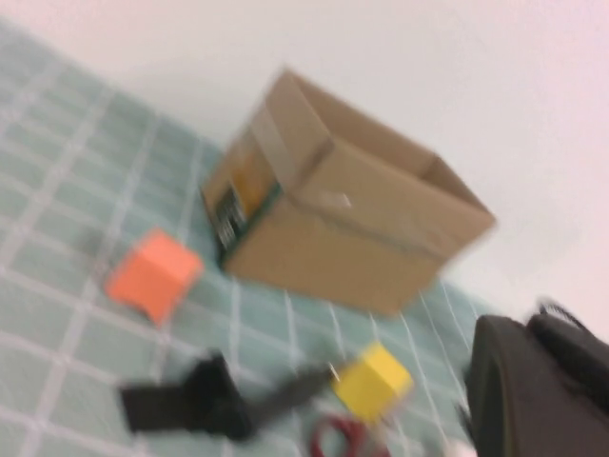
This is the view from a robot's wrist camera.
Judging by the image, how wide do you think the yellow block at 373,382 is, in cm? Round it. 5 centimeters
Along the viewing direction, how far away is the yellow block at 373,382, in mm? 393 millimeters
